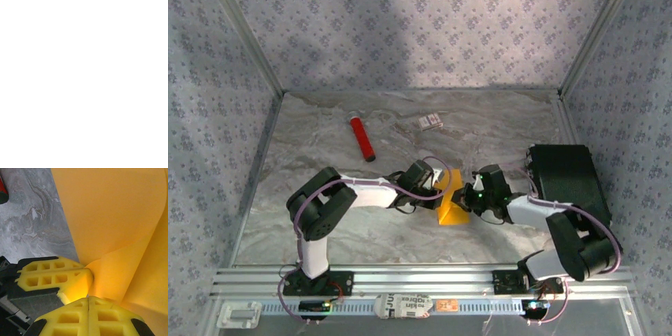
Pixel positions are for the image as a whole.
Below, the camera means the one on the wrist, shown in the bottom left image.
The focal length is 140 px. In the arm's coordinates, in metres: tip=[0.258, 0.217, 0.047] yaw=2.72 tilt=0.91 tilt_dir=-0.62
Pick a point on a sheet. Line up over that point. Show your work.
Sheet: pixel (122, 220)
Spot straight below the gripper: (116, 289)
Error right in the picture ≈ 0.001 m
Error up in the picture ≈ 0.054 m
Picture right, in the arm's axes = (cos(yaw), sin(yaw)) = (cos(2.72), sin(2.72)) = (-0.912, 0.409)
Picture up, in the arm's axes = (-sin(yaw), cos(yaw)) = (-0.409, -0.912)
Move = error right · picture right + error up · picture up = 0.001 · (-0.912, 0.409) + 0.054 · (-0.409, -0.912) = (-0.023, -0.049) m
Target = tip + move = (0.258, 0.217) + (-0.023, -0.049) = (0.235, 0.168) m
Distance to move = √((-0.023)² + (-0.049)²) = 0.054 m
Lined up already (within 0.02 m)? 0.054 ≥ 0.02, so no
